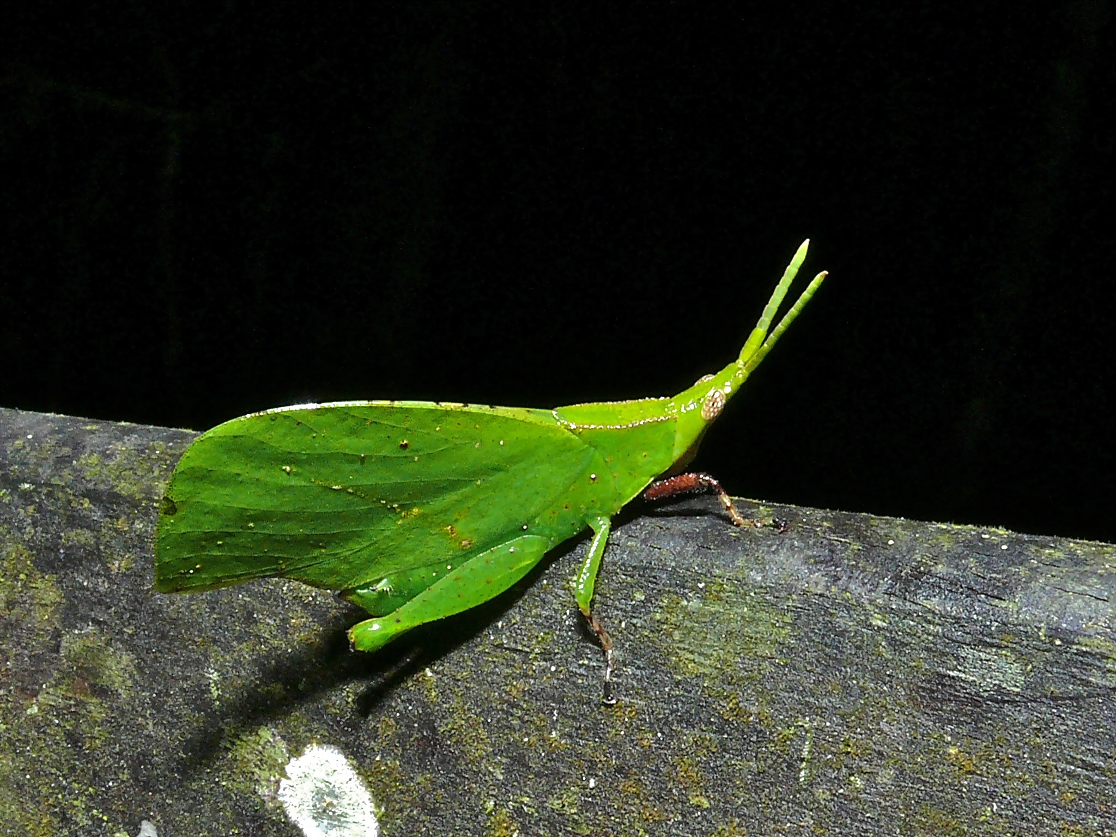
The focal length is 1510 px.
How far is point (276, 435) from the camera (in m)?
0.10
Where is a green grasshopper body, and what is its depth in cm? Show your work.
Position in the image: (429, 493)
Edge pixels: (161, 549), (819, 281)
Apparent span = √((819 - 161)² + (549 - 281)²) = 710 px
Physical span ≈ 5.1 cm
Depth = focal length · physical span / apparent span = 1510 · 5.1 / 710 = 10.8 cm
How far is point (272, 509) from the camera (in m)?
0.10
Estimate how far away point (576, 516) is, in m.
0.11
